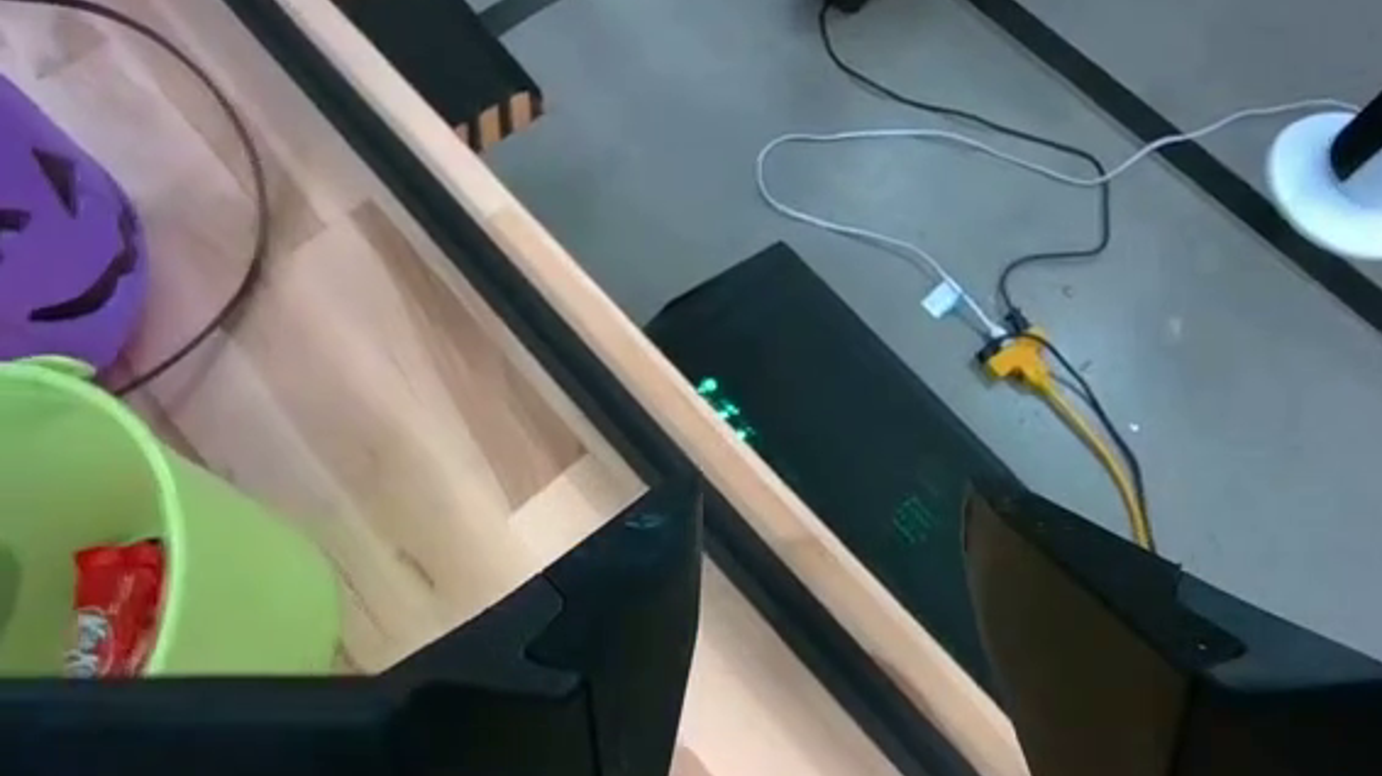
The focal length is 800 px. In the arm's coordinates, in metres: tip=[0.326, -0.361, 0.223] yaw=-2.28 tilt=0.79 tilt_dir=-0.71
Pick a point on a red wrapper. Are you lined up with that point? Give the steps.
Red wrapper: at (115, 569)
Where the gripper would land if lowered straight down: (805, 668)
Offset right in the picture ≈ -0.266 m
Offset up in the picture ≈ 0.034 m
Picture right, in the arm's axes = (cos(yaw), sin(yaw)) = (cos(-2.28), sin(-2.28)) = (-0.651, -0.759)
Picture up, in the arm's axes = (-sin(yaw), cos(yaw)) = (0.759, -0.651)
Move = offset right × picture right + offset up × picture up = -0.266 × (-0.651, -0.759) + 0.034 × (0.759, -0.651) = (0.199, 0.180) m
New position = tip + move = (0.326, -0.361) + (0.199, 0.180) = (0.525, -0.181) m
Distance to move = √(0.199² + 0.180²) = 0.268 m
Lined up (within 0.02 m)? 0.268 ≥ 0.02, so no
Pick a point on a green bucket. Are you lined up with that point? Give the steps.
Green bucket: at (101, 486)
Where the gripper would land if lowered straight down: (805, 668)
Offset right in the picture ≈ -0.259 m
Offset up in the picture ≈ 0.058 m
Picture right, in the arm's axes = (cos(yaw), sin(yaw)) = (cos(-2.28), sin(-2.28)) = (-0.651, -0.759)
Picture up, in the arm's axes = (-sin(yaw), cos(yaw)) = (0.759, -0.651)
Move = offset right × picture right + offset up × picture up = -0.259 × (-0.651, -0.759) + 0.058 × (0.759, -0.651) = (0.213, 0.159) m
New position = tip + move = (0.326, -0.361) + (0.213, 0.159) = (0.539, -0.202) m
Distance to move = √(0.213² + 0.159²) = 0.266 m
Lined up (within 0.02 m)? 0.266 ≥ 0.02, so no
